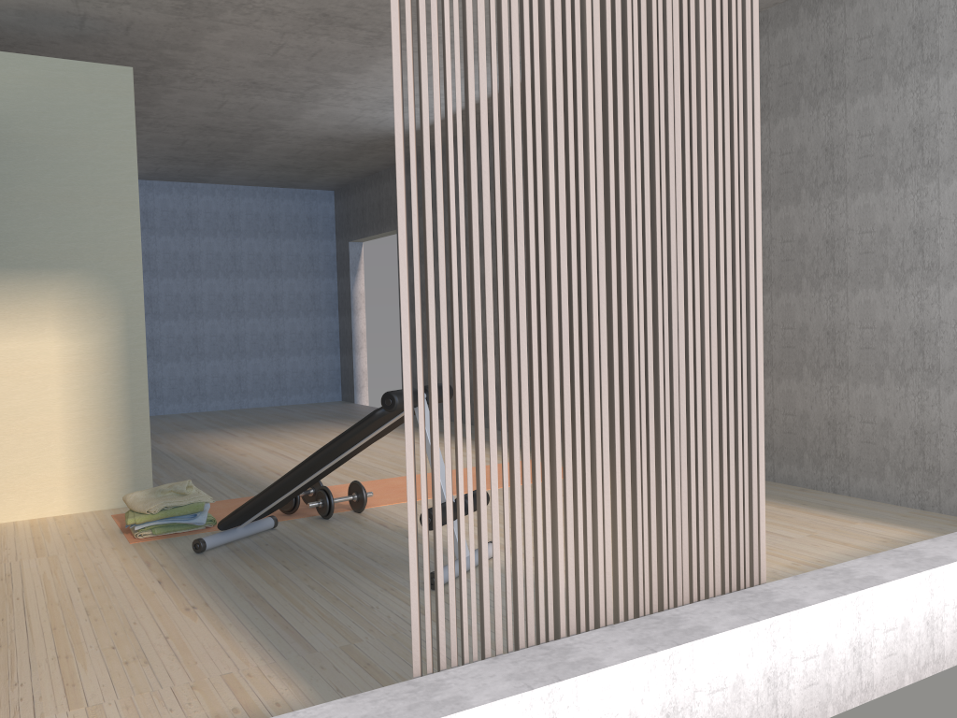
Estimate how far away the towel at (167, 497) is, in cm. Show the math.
Edge pixels: (127, 506), (202, 490)
Real size ≈ 39.3 cm
Size in the image = sqrt((202 - 127)^2 + (506 - 490)^2) = 77 px
Focal length ≈ 830 px
Depth = focal length * real size / size in the image = 830 * 39.3 / 77 = 423.6 cm
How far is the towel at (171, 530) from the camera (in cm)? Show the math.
Edge pixels: (134, 536), (209, 525)
Real size ≈ 39.0 cm
Size in the image = sqrt((209 - 134)^2 + (536 - 525)^2) = 76 px
Depth = focal length * real size / size in the image = 830 * 39.0 / 76 = 425.9 cm
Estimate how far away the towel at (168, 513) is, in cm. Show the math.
Edge pixels: (126, 518), (207, 508)
Real size ≈ 41.4 cm
Size in the image = sqrt((207 - 126)^2 + (518 - 508)^2) = 82 px
Depth = focal length * real size / size in the image = 830 * 41.4 / 82 = 419.0 cm
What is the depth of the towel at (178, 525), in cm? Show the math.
Edge pixels: (133, 533), (216, 520)
Real size ≈ 43.0 cm
Size in the image = sqrt((216 - 133)^2 + (533 - 520)^2) = 84 px
Depth = focal length * real size / size in the image = 830 * 43.0 / 84 = 424.9 cm
